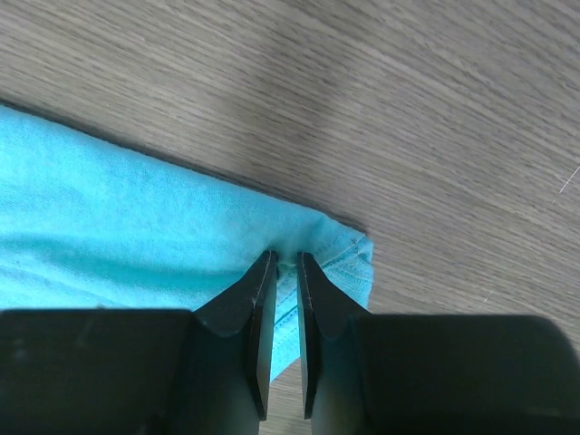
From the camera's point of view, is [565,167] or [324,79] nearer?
[324,79]

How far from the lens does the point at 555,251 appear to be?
16.7 centimetres

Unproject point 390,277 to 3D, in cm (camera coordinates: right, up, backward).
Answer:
(4.6, -2.8, -16.5)

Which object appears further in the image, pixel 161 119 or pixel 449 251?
pixel 449 251

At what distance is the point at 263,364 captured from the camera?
10.1 centimetres

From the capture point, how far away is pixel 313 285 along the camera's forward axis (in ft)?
0.339

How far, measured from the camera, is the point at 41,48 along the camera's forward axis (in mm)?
113

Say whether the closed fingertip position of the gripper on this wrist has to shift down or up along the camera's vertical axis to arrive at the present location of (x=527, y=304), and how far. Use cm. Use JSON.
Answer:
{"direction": "down", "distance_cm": 2.7}

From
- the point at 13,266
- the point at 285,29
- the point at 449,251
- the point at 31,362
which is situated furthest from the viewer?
the point at 449,251

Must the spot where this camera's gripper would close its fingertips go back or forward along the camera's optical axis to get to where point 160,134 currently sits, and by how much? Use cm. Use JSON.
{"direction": "back", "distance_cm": 2.2}

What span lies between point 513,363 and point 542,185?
5.91 inches

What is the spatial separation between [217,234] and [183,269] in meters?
0.022

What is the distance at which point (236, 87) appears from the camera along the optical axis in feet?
0.404

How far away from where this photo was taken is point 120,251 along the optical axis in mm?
141

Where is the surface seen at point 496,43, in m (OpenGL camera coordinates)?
(0.073, 0.062, -0.125)

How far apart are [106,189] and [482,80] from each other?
14.4cm

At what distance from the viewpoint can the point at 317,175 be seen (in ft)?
0.459

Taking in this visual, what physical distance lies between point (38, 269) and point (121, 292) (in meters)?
0.032

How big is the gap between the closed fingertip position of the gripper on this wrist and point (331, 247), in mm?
20

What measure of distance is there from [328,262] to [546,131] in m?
0.102

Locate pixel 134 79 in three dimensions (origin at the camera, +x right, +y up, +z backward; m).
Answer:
(-0.053, 0.047, -0.119)

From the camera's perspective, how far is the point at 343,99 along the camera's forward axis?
12.8cm

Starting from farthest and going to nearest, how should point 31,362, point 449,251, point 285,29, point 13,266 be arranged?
point 449,251, point 13,266, point 285,29, point 31,362

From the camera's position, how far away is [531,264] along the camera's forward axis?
0.169 metres

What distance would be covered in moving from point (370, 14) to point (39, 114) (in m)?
0.118

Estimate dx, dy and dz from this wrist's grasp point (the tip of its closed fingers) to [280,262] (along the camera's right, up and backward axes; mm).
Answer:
(-2, -1, -1)

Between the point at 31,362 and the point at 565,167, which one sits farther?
the point at 565,167
